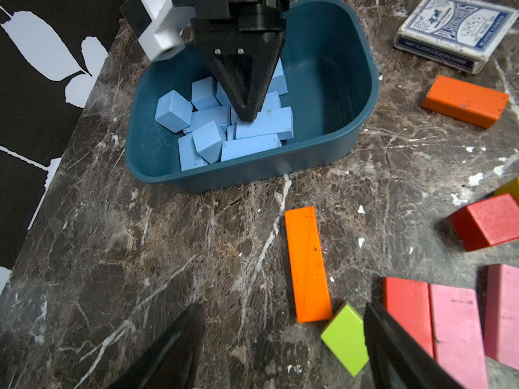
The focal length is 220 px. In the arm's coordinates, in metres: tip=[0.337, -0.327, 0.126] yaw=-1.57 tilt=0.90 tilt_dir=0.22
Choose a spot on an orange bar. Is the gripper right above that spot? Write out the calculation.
Orange bar: pixel (312, 299)
Where the gripper would land: (311, 300)
Offset right in the image ≈ 0.001 m
Offset up in the image ≈ 0.001 m
Image right, in the arm's axes = (cos(yaw), sin(yaw)) = (cos(-1.57), sin(-1.57)) = (0.001, -1.000)
Image up, in the arm's axes = (-sin(yaw), cos(yaw)) = (1.000, 0.001)
Move = offset right × image right + offset up × image up = 0.001 × (0.001, -1.000) + 0.001 × (1.000, 0.001) = (0.001, -0.001) m
Goal = tip + move = (0.337, -0.327) + (0.001, -0.001) = (0.338, -0.328) m
Distance to move = √(0.001² + (-0.001)²) = 0.001 m
Lined up (within 0.02 m)? 0.001 < 0.02, so yes
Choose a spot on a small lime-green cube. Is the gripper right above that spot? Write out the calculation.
Small lime-green cube: pixel (342, 334)
Where the gripper would land: (311, 300)
Offset right in the image ≈ 0.023 m
Offset up in the image ≈ -0.020 m
Image right, in the arm's axes = (cos(yaw), sin(yaw)) = (cos(-1.57), sin(-1.57)) = (0.001, -1.000)
Image up, in the arm's axes = (-sin(yaw), cos(yaw)) = (1.000, 0.001)
Move = offset right × image right + offset up × image up = 0.023 × (0.001, -1.000) + (-0.020) × (1.000, 0.001) = (-0.020, -0.023) m
Goal = tip + move = (0.337, -0.327) + (-0.020, -0.023) = (0.317, -0.350) m
Distance to move = √((-0.020)² + (-0.023)²) = 0.030 m
Lined up (within 0.02 m)? 0.030 ≥ 0.02, so no
